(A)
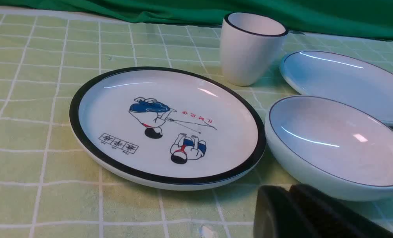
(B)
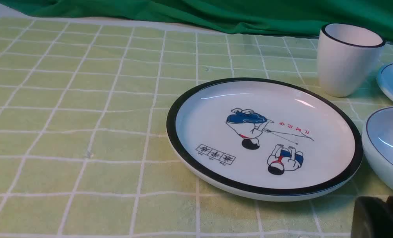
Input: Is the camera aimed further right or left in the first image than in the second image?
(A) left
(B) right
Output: B
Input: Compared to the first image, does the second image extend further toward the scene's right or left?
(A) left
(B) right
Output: A
